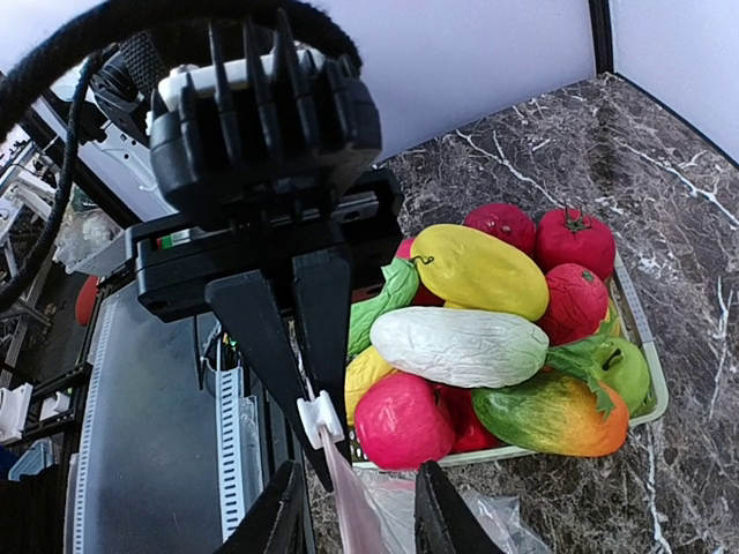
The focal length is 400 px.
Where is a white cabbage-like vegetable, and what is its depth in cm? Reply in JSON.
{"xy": [470, 349], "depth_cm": 24.5}
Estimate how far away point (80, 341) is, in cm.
217.2
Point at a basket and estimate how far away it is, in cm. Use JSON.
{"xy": [635, 326], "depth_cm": 27.8}
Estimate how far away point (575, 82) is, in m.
0.61
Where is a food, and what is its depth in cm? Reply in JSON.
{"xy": [468, 268], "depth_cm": 27.3}
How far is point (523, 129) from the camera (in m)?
0.59
